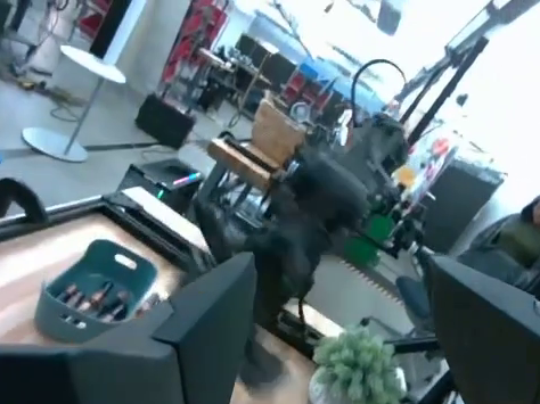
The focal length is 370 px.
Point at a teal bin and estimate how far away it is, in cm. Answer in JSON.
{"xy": [108, 263], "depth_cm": 55.6}
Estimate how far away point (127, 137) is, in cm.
360.4
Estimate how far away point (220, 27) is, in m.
4.797
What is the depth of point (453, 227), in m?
4.503
